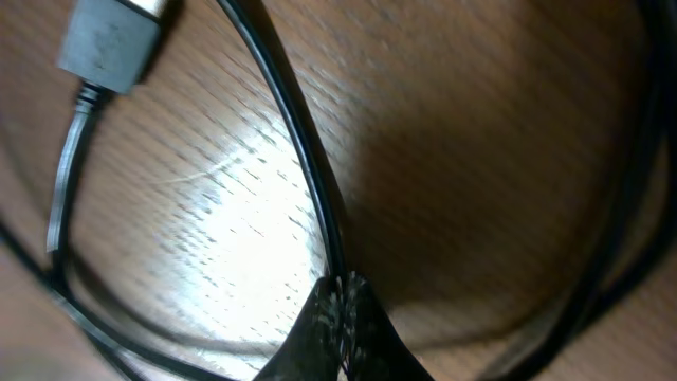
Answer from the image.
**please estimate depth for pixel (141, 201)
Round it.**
Close to 10 cm.

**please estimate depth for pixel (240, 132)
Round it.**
Close to 9 cm.

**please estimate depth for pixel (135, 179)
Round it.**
Close to 10 cm.

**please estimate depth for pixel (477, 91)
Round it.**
Close to 8 cm.

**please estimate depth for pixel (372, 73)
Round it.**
Close to 8 cm.

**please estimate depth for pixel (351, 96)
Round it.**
Close to 8 cm.

